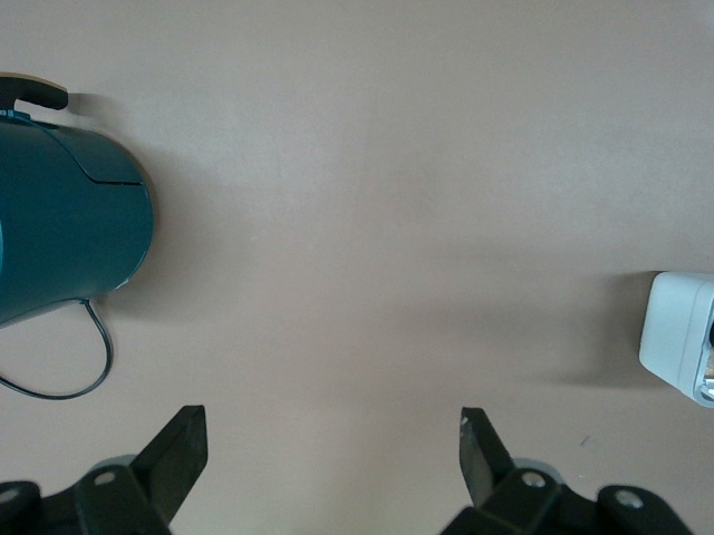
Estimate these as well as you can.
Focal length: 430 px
depth of pixel (155,420) (inches): 25.8
sensor-to-pixel (301,165) distance (inches): 23.2
distance camera to pixel (443,370) (inches): 24.8
distance from camera to pixel (268,369) (inches): 25.1
farther of pixel (435,499) and pixel (328,67): pixel (435,499)
